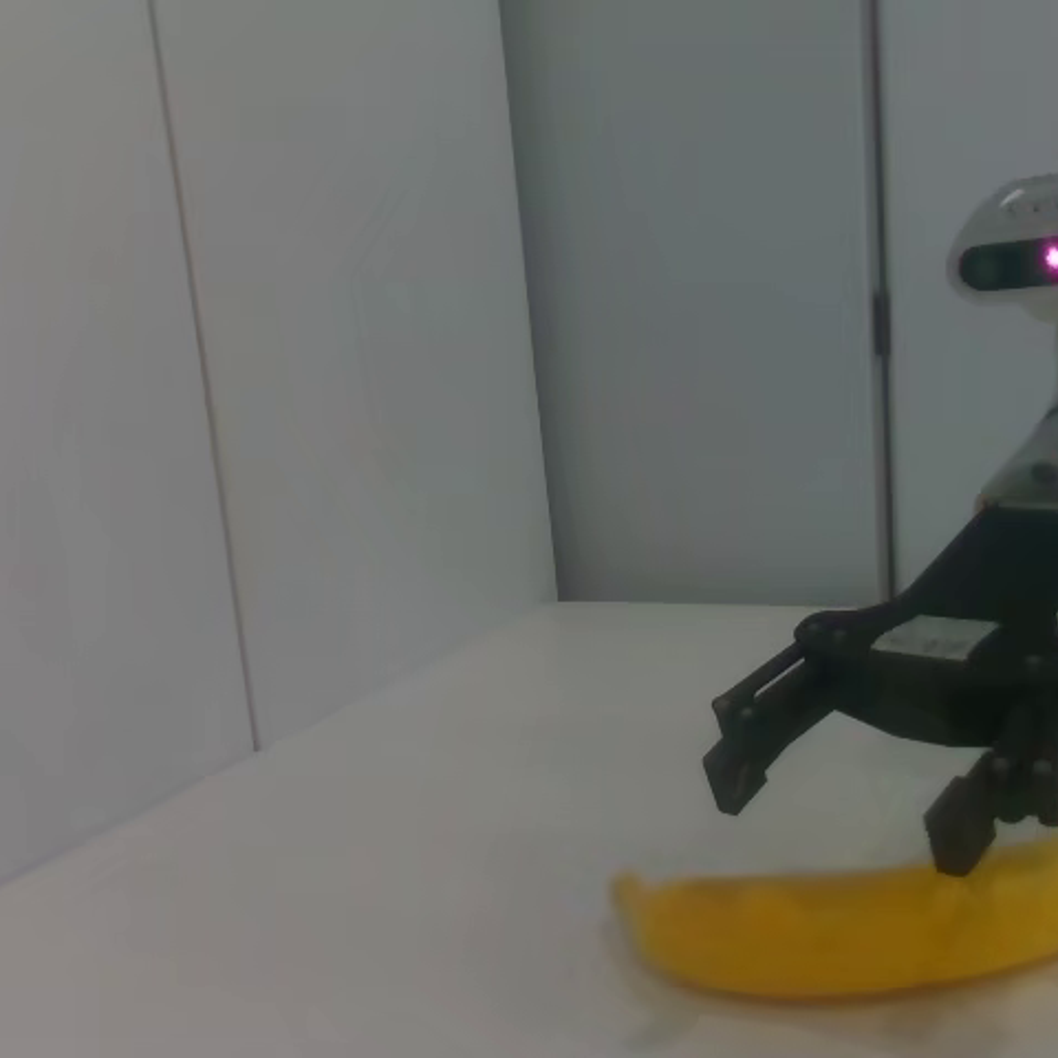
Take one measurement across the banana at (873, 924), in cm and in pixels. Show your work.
Physical span ≈ 3.9 cm
Edges: (868, 871), (881, 998)
Span in pixels = √((881 − 868)² + (998 − 871)²) = 128 px
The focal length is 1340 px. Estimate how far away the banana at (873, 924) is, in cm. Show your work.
Depth = focal length × physical span / span in pixels = 1340 × 3.9 / 128 = 40.8 cm
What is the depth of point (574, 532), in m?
1.041
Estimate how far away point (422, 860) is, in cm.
57.2
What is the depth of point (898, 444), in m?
0.914
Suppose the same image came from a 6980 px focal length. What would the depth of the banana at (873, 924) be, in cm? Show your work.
Depth = focal length × physical span / span in pixels = 6980 × 3.9 / 128 = 212.7 cm
